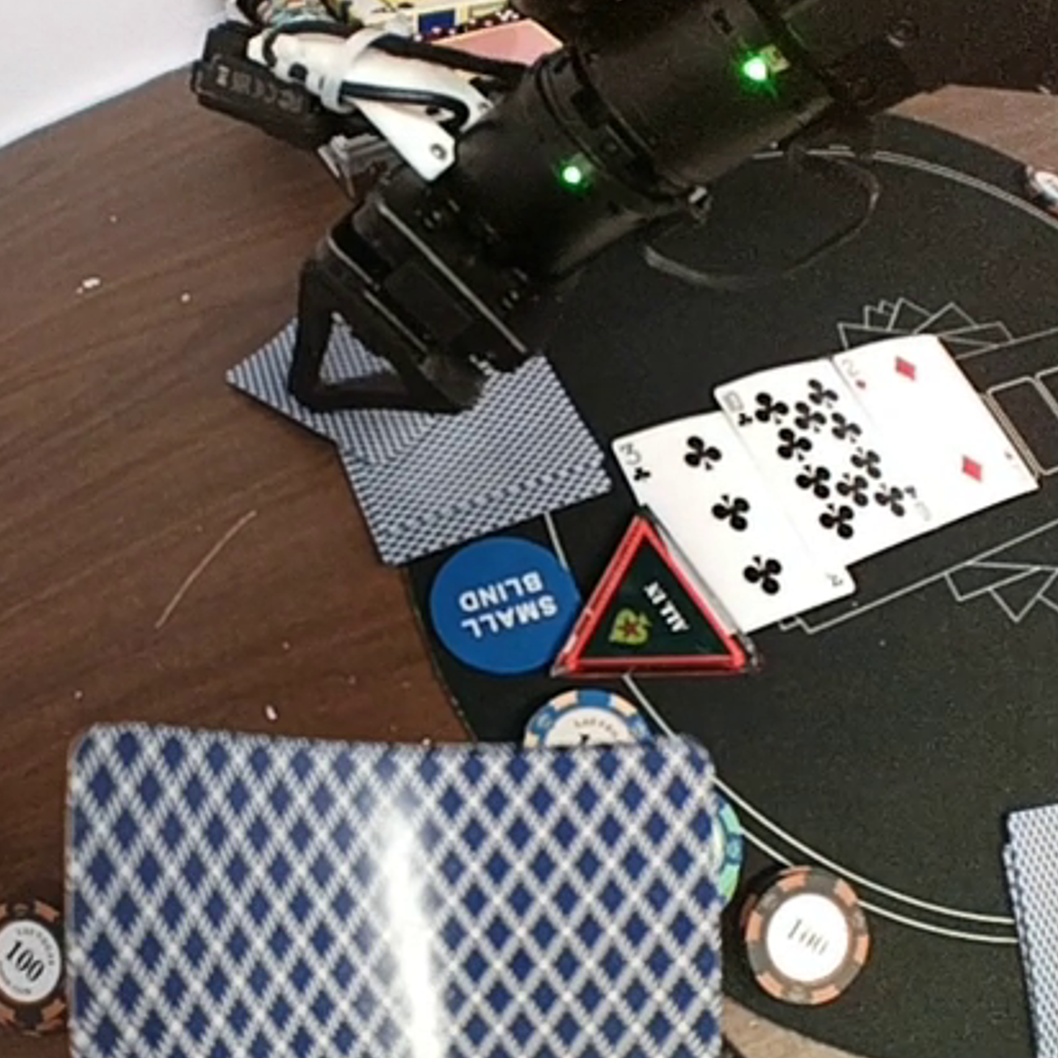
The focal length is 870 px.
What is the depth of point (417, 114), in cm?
22.0
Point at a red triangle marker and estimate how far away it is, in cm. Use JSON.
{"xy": [648, 620], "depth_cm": 27.9}
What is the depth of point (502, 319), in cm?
23.3
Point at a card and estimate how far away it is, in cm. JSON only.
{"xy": [686, 471], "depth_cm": 30.4}
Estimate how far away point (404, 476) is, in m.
0.309
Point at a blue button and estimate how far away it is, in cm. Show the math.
Pixel: (504, 602)
Endpoints: (439, 573), (565, 636)
Size in pixels = sqrt((565 - 439)^2 + (636 - 573)^2) = 141 px
Physical size ≈ 4.7 cm
Depth = focal length * physical size / size in pixels = 870 * 4.7 / 141 = 29.0 cm
